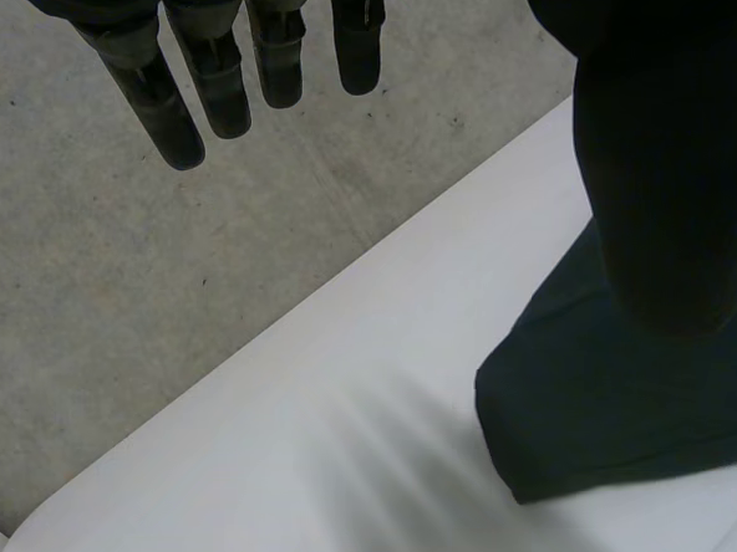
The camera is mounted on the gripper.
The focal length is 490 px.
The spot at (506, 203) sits 55.3 cm from the camera.
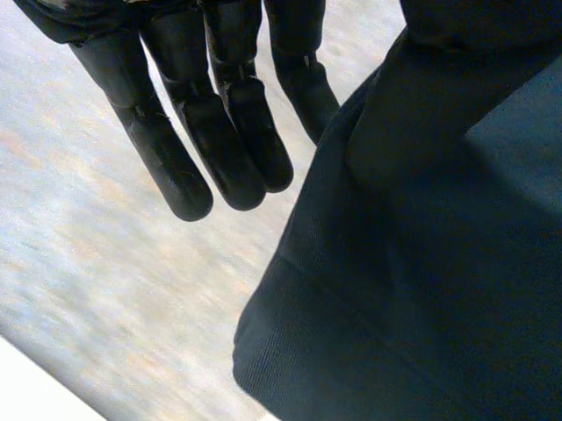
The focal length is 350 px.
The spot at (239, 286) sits 56.1 cm from the camera.
